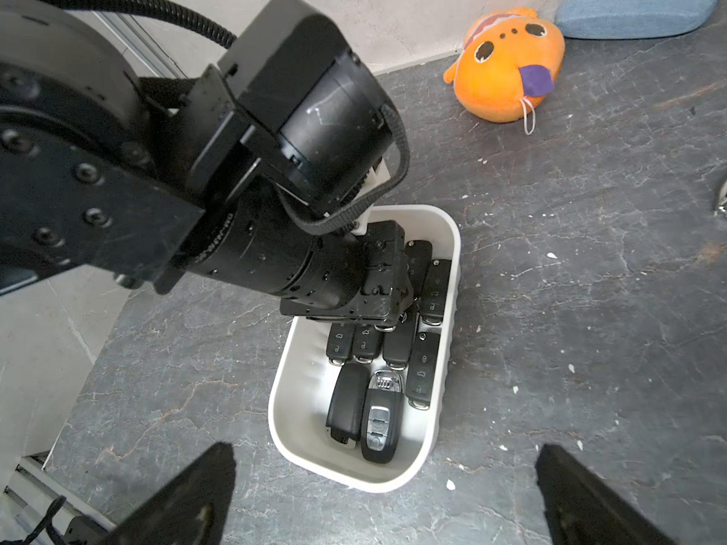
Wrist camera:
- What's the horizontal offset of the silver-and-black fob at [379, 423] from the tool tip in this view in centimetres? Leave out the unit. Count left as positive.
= 1.1
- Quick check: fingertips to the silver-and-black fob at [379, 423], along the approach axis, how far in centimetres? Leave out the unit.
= 14.8
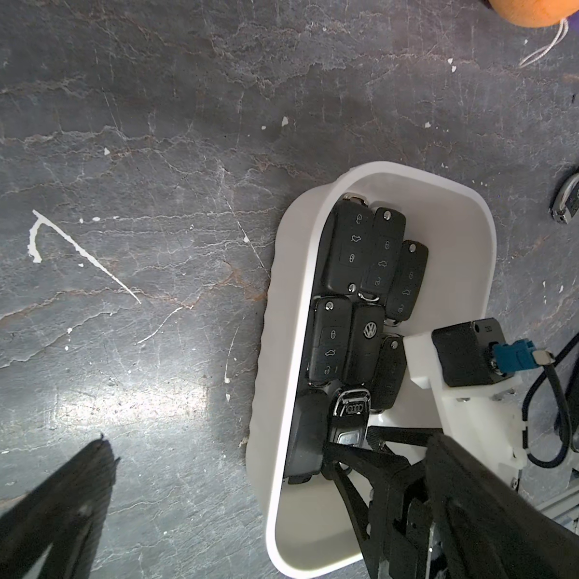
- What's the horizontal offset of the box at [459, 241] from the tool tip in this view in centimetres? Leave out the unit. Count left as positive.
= -14.7
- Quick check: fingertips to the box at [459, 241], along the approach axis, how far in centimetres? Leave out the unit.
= 17.3
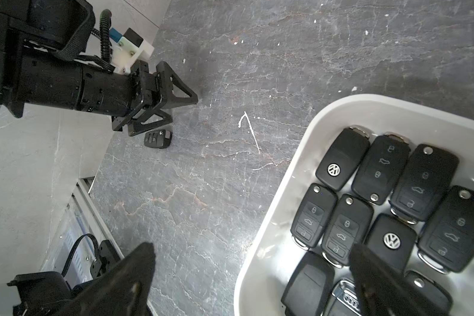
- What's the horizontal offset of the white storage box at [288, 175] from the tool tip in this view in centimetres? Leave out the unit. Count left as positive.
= -3.2
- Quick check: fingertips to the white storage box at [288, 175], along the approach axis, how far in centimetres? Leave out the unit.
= 9.5
